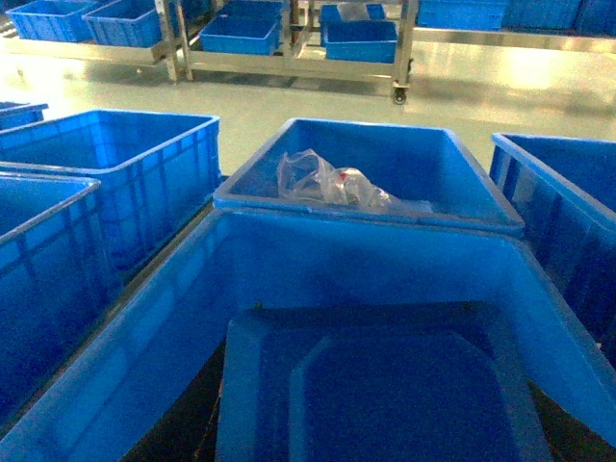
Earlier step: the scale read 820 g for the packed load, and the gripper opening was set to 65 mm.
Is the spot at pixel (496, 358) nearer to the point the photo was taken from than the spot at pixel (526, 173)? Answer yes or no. Yes.
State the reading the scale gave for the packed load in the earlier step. The scale read 820 g for the packed load.
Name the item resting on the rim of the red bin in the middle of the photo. The bin in the middle is blue, not red, and what rests on its rim is crumpled clear plastic.
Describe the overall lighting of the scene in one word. Bright
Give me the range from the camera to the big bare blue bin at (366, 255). 42.9 centimetres.
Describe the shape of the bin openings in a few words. Rectangular, open at the top
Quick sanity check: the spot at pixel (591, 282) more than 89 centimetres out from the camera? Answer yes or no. No.
